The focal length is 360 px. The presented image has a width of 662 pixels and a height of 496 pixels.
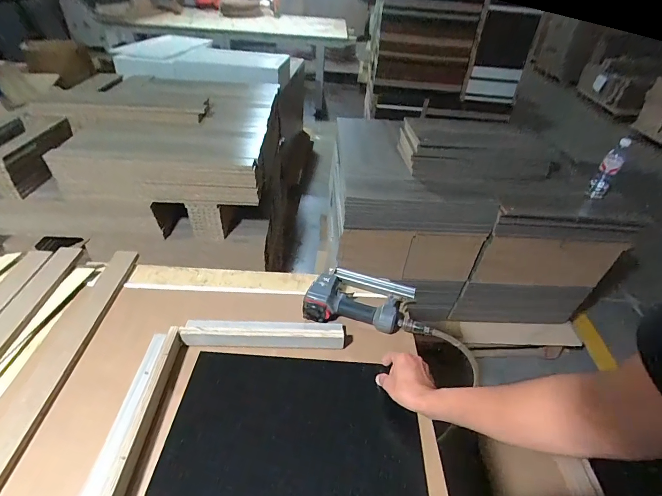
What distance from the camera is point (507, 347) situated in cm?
154.9

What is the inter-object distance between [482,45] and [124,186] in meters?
1.366

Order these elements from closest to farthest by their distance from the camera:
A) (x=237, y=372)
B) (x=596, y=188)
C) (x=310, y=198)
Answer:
(x=237, y=372) → (x=596, y=188) → (x=310, y=198)

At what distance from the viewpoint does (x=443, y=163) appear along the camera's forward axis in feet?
4.121

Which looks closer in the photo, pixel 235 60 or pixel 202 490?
pixel 202 490

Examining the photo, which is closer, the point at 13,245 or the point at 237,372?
the point at 237,372

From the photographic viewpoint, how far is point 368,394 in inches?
25.51

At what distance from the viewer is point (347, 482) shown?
56.3cm

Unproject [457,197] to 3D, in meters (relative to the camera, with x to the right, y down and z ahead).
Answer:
(0.426, -0.170, 1.212)

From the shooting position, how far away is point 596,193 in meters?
1.204

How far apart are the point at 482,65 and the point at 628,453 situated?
150.1cm

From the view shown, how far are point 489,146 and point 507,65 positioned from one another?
0.516 metres

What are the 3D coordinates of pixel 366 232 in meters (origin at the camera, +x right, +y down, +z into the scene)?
(0.129, -0.055, 1.294)

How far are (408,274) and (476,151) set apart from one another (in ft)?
1.695

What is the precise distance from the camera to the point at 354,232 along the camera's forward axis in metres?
1.297

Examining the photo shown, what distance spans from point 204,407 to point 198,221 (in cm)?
81.1

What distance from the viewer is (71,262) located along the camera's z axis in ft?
2.805

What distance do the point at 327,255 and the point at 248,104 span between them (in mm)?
866

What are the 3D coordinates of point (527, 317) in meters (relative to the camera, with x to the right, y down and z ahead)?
(0.830, 0.292, 1.521)

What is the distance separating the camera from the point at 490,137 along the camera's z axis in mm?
1234

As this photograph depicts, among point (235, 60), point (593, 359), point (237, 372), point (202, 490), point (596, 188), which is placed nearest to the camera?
point (202, 490)

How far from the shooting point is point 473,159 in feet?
4.084
